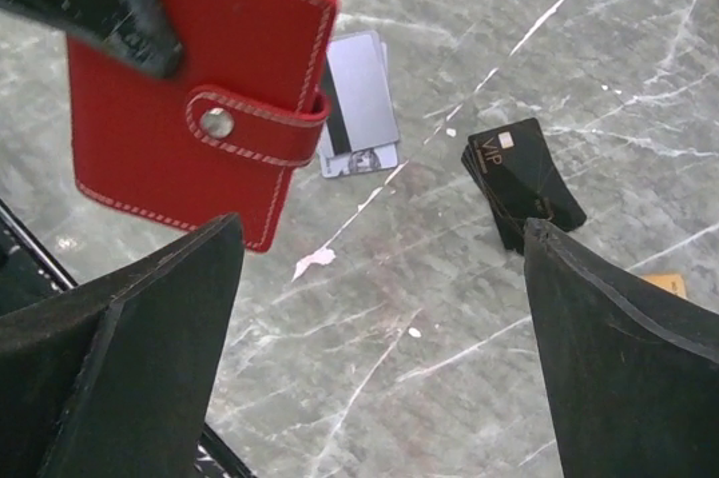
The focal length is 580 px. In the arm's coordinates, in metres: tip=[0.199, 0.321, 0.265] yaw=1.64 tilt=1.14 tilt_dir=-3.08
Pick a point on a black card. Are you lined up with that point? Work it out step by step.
Black card: at (505, 159)
Going straight down, the gripper lands at: (392, 282)
Offset right in the picture ~ 0.081 m
Offset up in the picture ~ 0.086 m
Picture right, in the arm's axes = (cos(yaw), sin(yaw)) = (cos(1.64), sin(1.64)) = (-0.069, 0.998)
Picture up, in the arm's axes = (-sin(yaw), cos(yaw)) = (-0.998, -0.069)
Move = offset right * picture right + offset up * picture up = 0.081 * (-0.069, 0.998) + 0.086 * (-0.998, -0.069) = (-0.091, 0.075) m
Goal = tip + move = (0.199, 0.321) + (-0.091, 0.075) = (0.108, 0.396) m
Distance to move = sqrt((-0.091)**2 + 0.075**2) = 0.118 m
Lined up (within 0.02 m)? 0.118 >= 0.02, so no
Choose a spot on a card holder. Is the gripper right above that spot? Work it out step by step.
Card holder: at (191, 142)
Going straight down, the gripper lands at: (392, 282)
Offset right in the picture ~ -0.062 m
Offset up in the picture ~ 0.032 m
Picture right, in the arm's axes = (cos(yaw), sin(yaw)) = (cos(1.64), sin(1.64)) = (-0.069, 0.998)
Picture up, in the arm's axes = (-sin(yaw), cos(yaw)) = (-0.998, -0.069)
Move = offset right * picture right + offset up * picture up = -0.062 * (-0.069, 0.998) + 0.032 * (-0.998, -0.069) = (-0.028, -0.064) m
Goal = tip + move = (0.199, 0.321) + (-0.028, -0.064) = (0.171, 0.257) m
Distance to move = sqrt((-0.028)**2 + (-0.064)**2) = 0.070 m
Lined up (within 0.02 m)? 0.070 >= 0.02, so no
